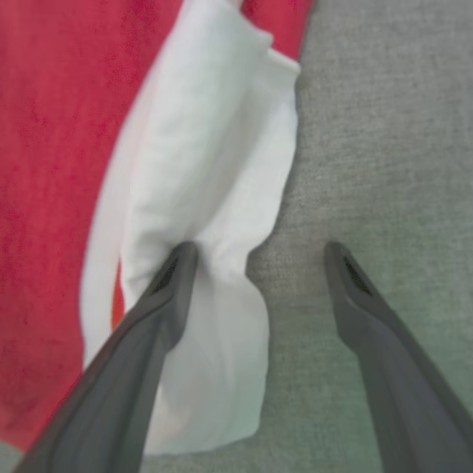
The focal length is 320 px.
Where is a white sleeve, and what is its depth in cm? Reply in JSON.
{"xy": [209, 164], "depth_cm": 10.2}
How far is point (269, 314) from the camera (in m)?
0.11
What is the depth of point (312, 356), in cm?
10.8
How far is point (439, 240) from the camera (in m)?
0.10
